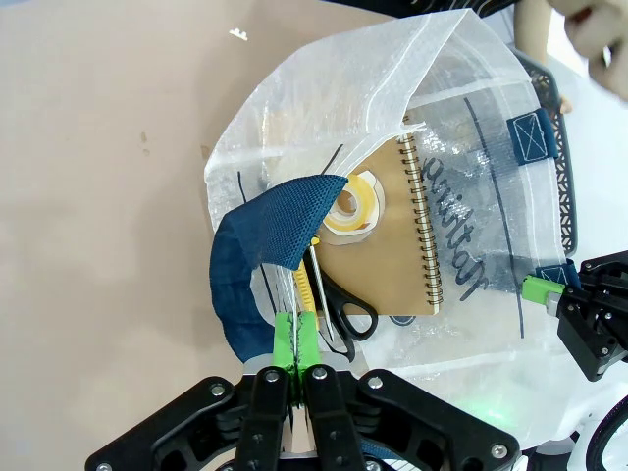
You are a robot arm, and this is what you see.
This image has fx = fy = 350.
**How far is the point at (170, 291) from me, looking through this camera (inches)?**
11.8 inches

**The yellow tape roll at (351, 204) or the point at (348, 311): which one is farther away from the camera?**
The point at (348, 311)

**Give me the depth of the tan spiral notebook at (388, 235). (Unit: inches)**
9.3 inches

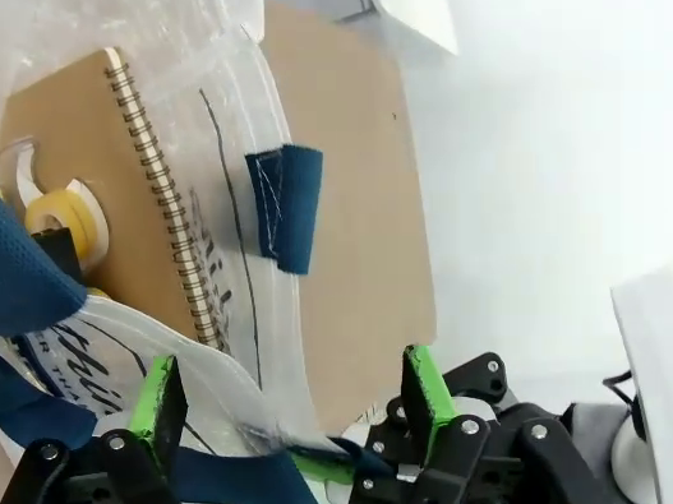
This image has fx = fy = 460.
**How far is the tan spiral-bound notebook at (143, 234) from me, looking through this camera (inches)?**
8.1 inches

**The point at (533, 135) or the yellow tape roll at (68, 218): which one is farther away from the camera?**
The point at (533, 135)

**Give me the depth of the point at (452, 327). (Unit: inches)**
55.9 inches

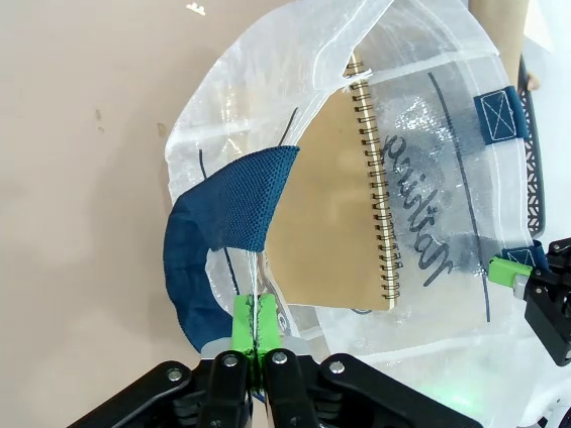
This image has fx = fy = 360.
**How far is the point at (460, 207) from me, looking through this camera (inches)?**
8.4 inches

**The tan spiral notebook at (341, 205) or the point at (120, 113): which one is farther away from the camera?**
The point at (120, 113)

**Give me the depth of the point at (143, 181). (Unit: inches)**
12.1 inches

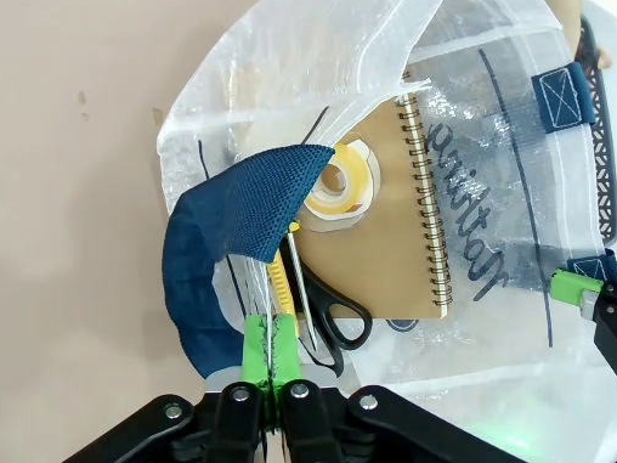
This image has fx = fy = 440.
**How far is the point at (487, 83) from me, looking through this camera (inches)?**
8.0 inches

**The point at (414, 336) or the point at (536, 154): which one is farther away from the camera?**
The point at (414, 336)

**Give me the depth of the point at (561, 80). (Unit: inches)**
7.1 inches

